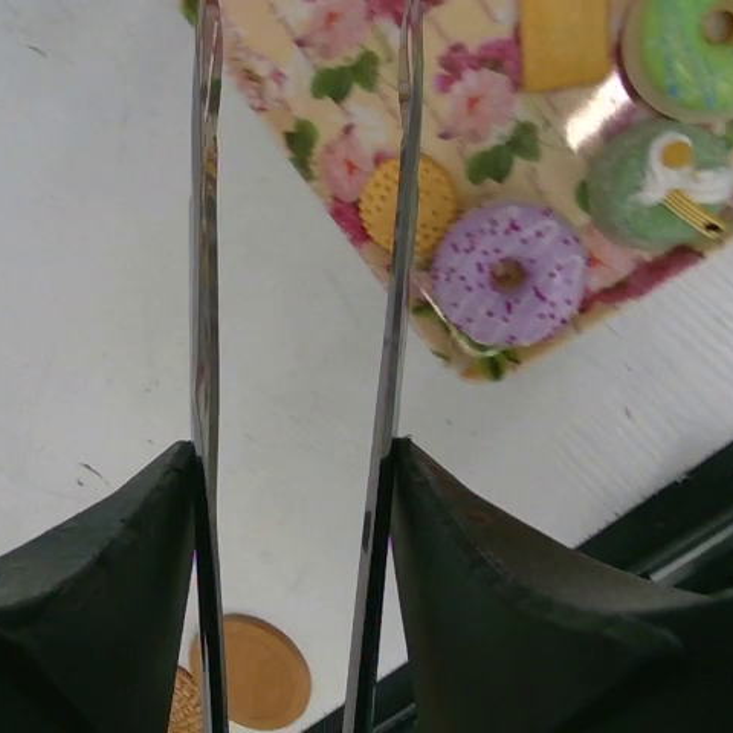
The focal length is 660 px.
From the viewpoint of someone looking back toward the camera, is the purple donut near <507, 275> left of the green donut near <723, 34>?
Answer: no
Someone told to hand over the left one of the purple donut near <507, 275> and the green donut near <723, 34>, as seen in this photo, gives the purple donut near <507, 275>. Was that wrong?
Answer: no
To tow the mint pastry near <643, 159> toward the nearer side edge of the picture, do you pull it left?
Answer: no
